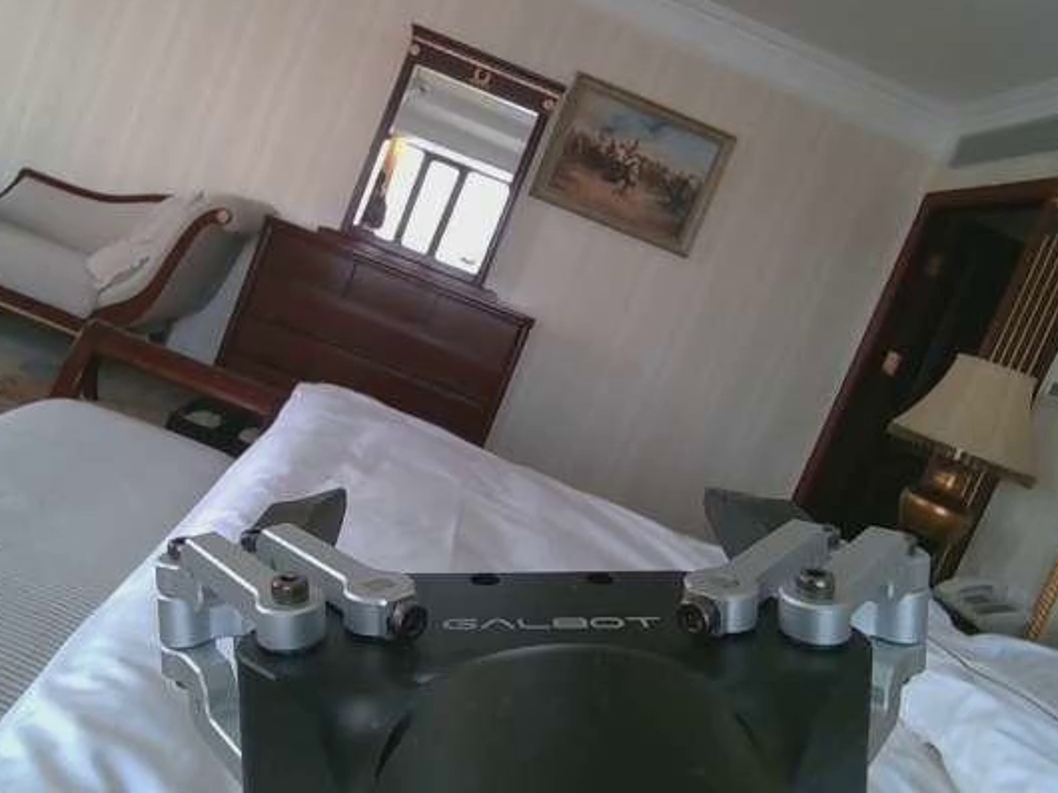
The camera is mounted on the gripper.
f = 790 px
Which is nearer to us in this shot, the white duvet or the dark wooden dresser? white duvet
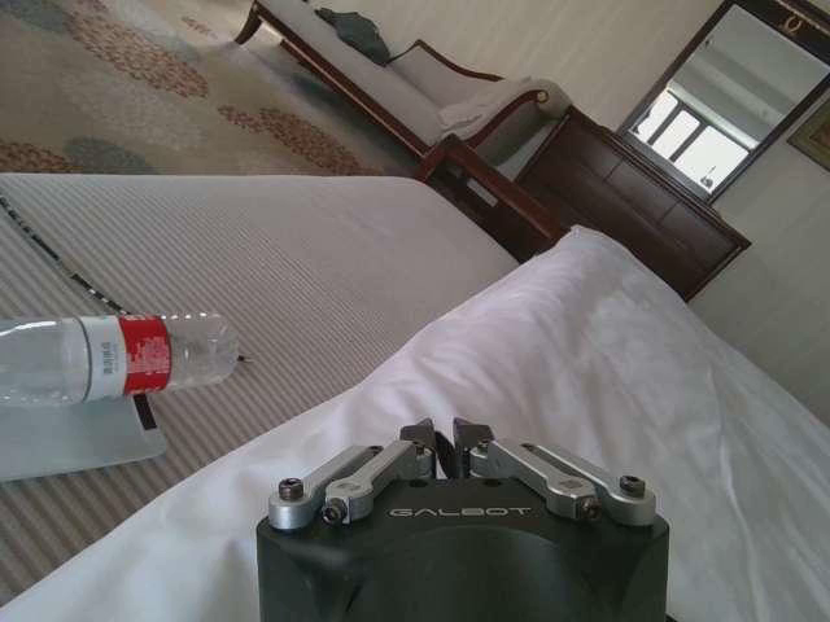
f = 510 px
Which is nearer to us in this shot, the dark wooden dresser or the white duvet? white duvet
